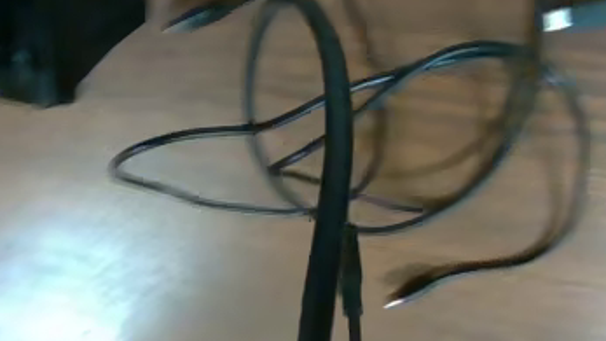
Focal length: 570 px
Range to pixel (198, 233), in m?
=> Approximately 0.327 metres
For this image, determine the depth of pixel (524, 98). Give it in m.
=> Approximately 0.251 metres
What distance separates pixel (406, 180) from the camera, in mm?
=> Approximately 278 millimetres
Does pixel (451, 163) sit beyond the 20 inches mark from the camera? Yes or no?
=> No
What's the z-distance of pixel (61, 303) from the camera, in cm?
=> Approximately 37.8 centimetres
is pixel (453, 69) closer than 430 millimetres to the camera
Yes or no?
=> Yes
